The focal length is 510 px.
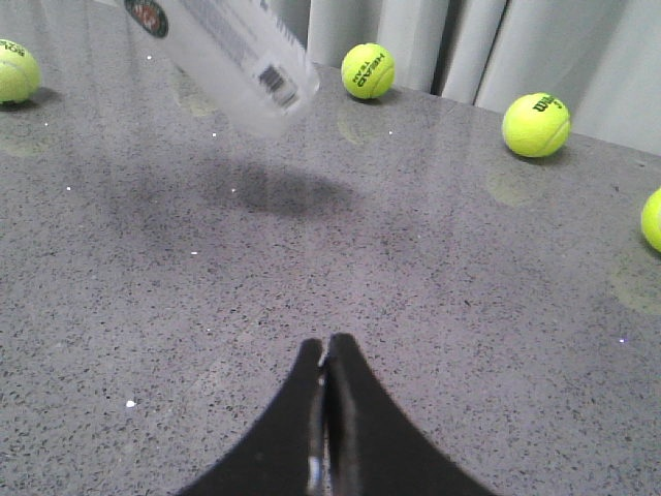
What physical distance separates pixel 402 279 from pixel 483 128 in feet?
0.994

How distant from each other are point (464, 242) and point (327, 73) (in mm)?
375

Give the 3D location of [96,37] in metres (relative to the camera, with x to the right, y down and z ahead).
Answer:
(-0.328, -0.282, 0.730)

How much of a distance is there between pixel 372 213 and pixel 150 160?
220 millimetres

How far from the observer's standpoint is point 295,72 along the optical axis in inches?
14.14

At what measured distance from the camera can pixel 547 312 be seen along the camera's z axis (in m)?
0.376

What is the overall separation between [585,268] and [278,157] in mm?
299

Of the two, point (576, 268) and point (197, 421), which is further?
point (576, 268)

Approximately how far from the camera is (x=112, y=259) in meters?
0.380

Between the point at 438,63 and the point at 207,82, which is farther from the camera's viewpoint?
the point at 438,63

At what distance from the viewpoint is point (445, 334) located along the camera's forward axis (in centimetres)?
35.1

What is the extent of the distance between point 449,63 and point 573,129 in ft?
0.596

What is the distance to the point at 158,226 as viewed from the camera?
0.414 metres

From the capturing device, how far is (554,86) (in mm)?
628

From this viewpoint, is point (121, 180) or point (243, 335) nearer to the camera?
point (243, 335)

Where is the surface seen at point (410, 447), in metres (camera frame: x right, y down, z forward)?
(0.012, 0.030, 0.072)

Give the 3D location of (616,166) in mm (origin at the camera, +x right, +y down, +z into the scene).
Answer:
(318, -76, 564)

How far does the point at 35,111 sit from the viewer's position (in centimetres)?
54.6

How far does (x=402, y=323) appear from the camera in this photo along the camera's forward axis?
1.164ft

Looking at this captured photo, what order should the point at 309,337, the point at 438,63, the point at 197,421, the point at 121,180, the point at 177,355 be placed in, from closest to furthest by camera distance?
the point at 197,421 → the point at 177,355 → the point at 309,337 → the point at 121,180 → the point at 438,63

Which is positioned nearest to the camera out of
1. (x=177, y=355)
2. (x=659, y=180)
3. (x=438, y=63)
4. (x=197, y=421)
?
(x=197, y=421)

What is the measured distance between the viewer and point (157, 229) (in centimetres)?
41.2

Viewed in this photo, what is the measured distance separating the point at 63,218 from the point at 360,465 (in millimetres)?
409
